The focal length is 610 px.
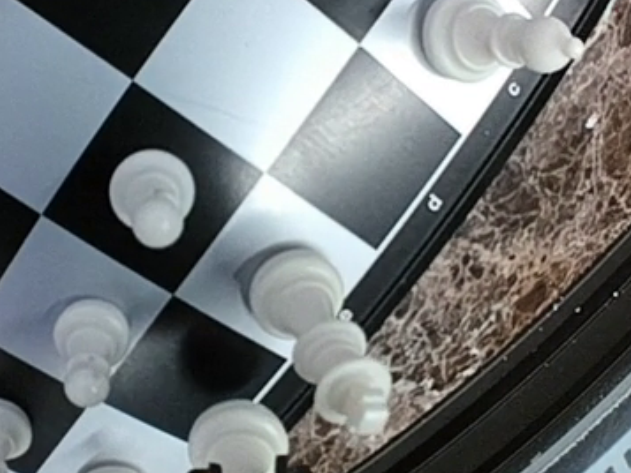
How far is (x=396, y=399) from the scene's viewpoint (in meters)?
0.173

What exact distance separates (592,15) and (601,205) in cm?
6.4

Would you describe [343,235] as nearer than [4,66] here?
No

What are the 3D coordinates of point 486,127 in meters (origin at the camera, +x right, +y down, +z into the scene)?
(0.038, -0.023, 0.130)

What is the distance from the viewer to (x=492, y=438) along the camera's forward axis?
0.635 feet

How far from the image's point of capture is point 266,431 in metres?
0.113

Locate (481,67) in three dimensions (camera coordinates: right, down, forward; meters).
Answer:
(0.033, -0.032, 0.113)

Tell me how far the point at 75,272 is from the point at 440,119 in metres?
0.082

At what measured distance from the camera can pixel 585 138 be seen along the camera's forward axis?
16.1 cm

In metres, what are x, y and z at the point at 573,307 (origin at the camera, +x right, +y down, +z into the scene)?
(0.083, 0.024, 0.183)

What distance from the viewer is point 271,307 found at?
0.120 metres

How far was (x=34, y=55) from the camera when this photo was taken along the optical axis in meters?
0.097

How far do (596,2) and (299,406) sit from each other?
0.120 metres

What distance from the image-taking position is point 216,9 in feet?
0.341

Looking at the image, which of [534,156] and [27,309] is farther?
[534,156]

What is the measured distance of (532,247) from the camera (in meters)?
0.169

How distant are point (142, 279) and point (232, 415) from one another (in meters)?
0.033

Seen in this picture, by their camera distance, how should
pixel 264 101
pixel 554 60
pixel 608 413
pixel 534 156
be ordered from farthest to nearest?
pixel 608 413, pixel 534 156, pixel 264 101, pixel 554 60

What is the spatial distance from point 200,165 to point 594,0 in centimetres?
10.0

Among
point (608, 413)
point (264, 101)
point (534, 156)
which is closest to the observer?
point (264, 101)

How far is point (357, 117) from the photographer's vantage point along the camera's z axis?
0.120m

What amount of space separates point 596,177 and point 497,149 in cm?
5.5

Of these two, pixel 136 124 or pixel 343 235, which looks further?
pixel 343 235
